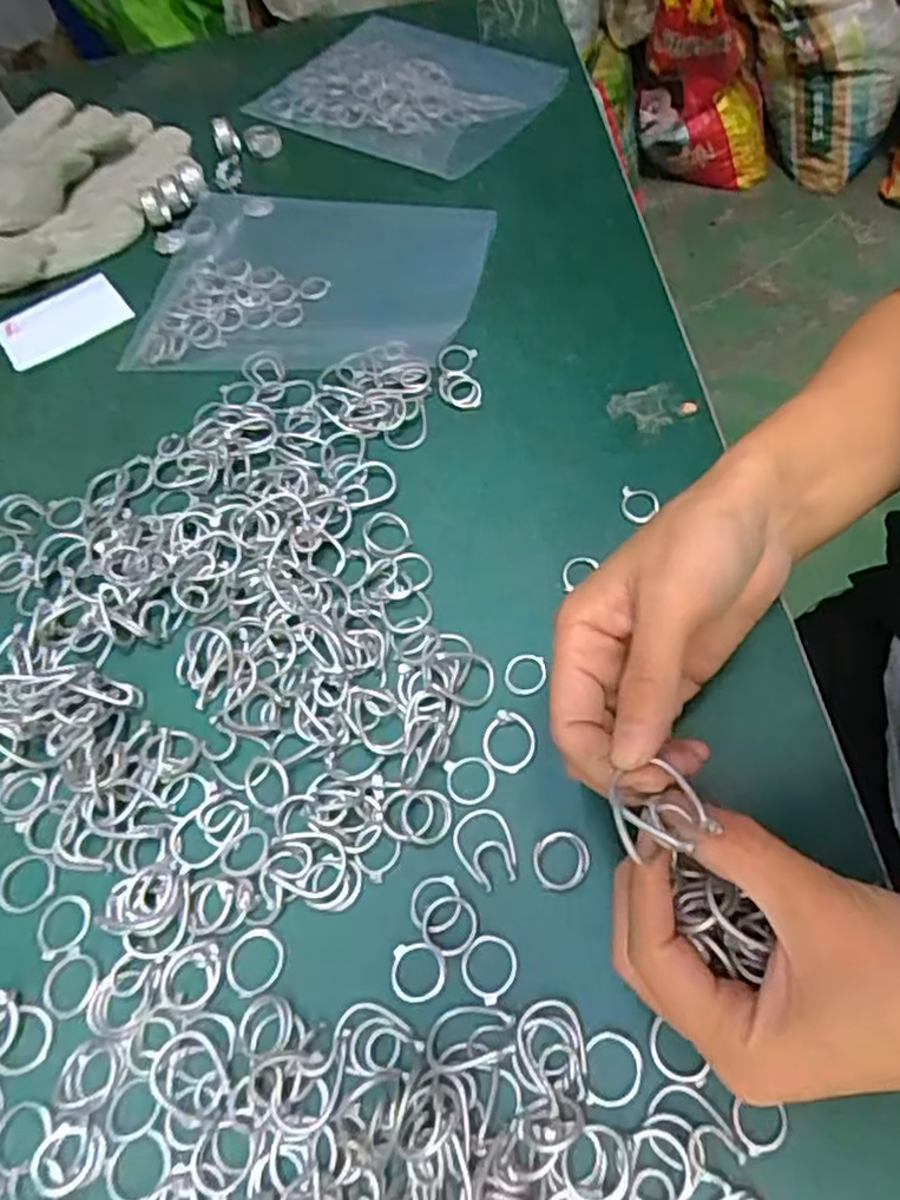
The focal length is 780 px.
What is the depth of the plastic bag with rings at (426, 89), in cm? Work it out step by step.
Endpoints: (244, 111), (567, 72)
Actual size: about 23.8 cm
Size in the image = sqrt((567 - 244)^2 + (111 - 72)^2) = 325 px
Depth = focal length * actual size / size in the image = 780 * 23.8 / 325 = 57.1 cm
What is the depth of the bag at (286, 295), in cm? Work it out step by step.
Endpoints: (121, 369), (496, 216)
Actual size: about 24.9 cm
Size in the image = sqrt((496 - 121)^2 + (369 - 216)^2) = 405 px
Depth = focal length * actual size / size in the image = 780 * 24.9 / 405 = 48.0 cm
